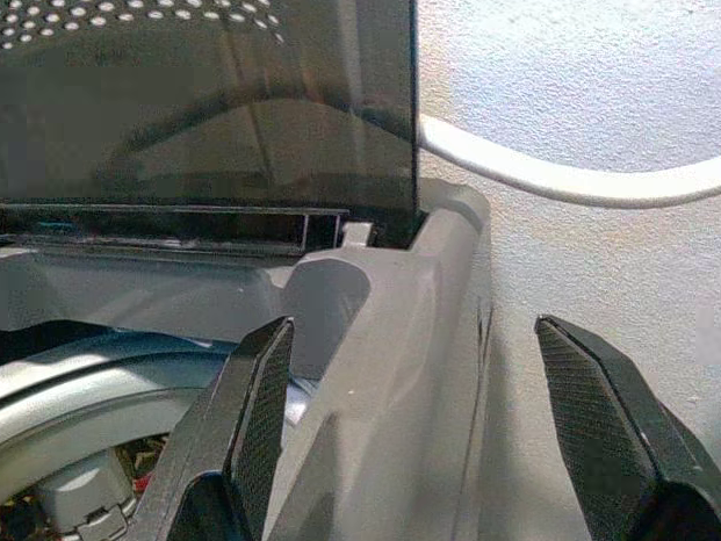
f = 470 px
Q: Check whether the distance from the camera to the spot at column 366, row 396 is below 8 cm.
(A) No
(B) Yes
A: A
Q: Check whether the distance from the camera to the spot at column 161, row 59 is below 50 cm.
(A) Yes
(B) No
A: A
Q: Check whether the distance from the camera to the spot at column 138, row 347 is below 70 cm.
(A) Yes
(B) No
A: A
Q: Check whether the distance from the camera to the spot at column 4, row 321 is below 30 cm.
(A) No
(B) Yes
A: A
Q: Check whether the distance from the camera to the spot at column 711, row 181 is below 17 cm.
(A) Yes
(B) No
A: B
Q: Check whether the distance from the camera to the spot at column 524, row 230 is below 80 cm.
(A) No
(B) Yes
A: B
